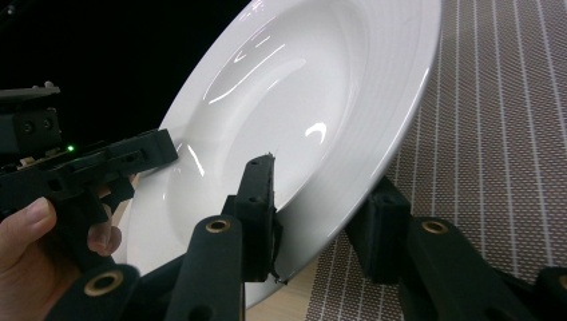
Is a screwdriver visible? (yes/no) no
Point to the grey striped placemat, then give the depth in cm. (502, 134), 17.3 centimetres
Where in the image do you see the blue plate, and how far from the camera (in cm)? not in the image
